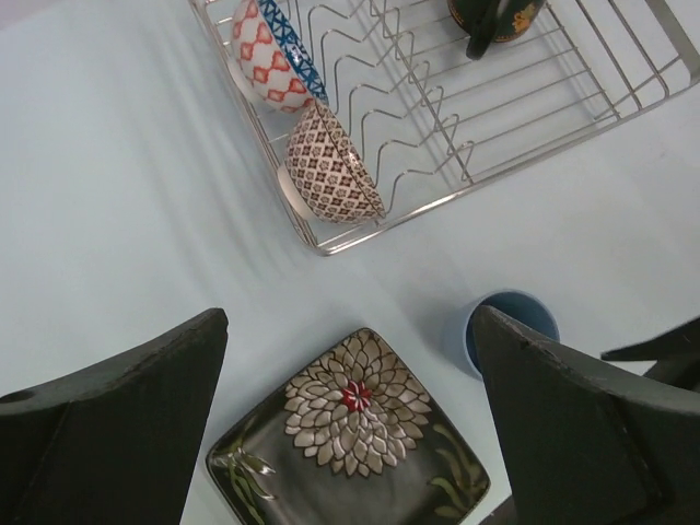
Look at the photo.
Treating the picture as a map oriented with north at the top, which is further south: the black mug at column 489, row 21 or the light-blue cup at column 518, row 305?
1: the black mug
2: the light-blue cup
2: the light-blue cup
Suppose the gripper grabbed at its current spot and missed the black mug at column 489, row 21; from the camera's view, was the black mug at column 489, row 21 to the left or right of the miss?
1: right
2: left
1: right
Pick true or false: in the wrist camera view, the gripper is to the left of the light-blue cup at column 518, row 305.
1: false
2: true
2: true
